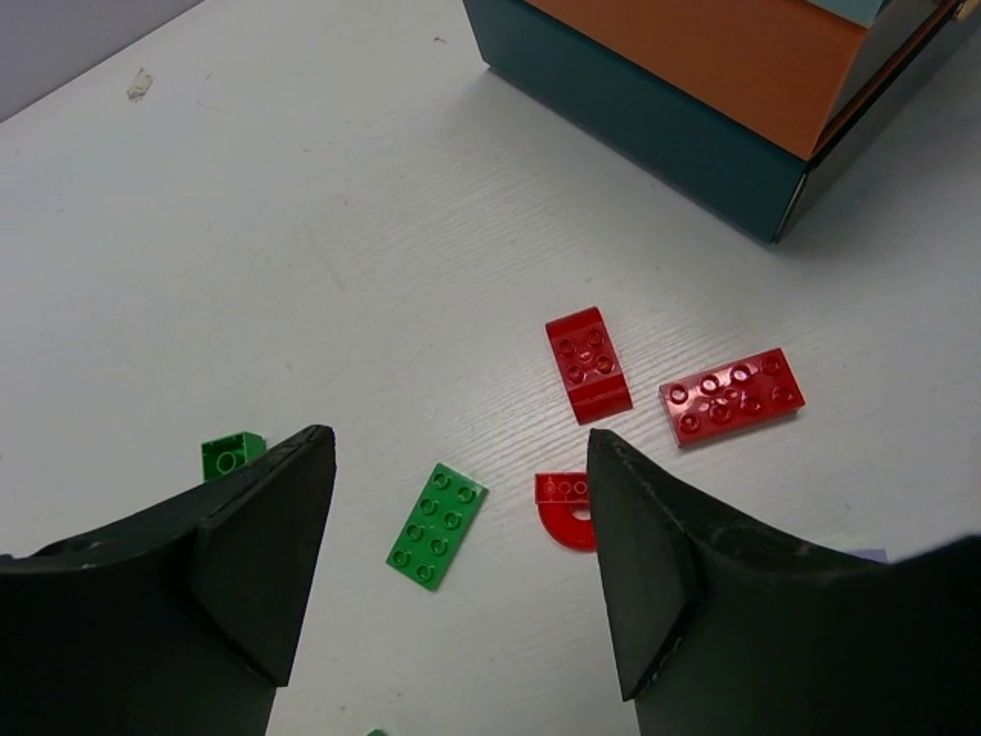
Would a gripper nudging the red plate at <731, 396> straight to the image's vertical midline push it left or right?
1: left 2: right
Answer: 1
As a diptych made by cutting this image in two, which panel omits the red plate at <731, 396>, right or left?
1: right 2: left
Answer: 2
